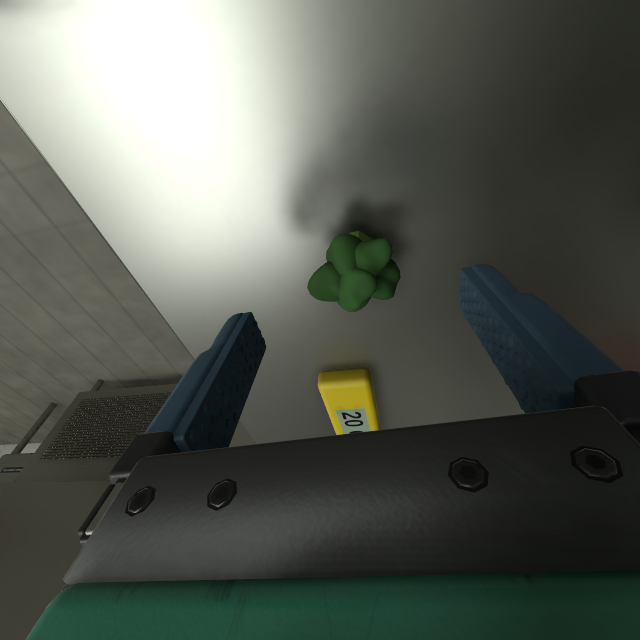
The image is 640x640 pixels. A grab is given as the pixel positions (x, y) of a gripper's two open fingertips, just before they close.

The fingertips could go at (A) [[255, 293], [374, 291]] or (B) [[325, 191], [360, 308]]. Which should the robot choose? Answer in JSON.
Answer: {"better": "B", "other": "slips"}

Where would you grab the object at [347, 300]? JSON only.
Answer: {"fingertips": [[288, 260], [421, 252]]}

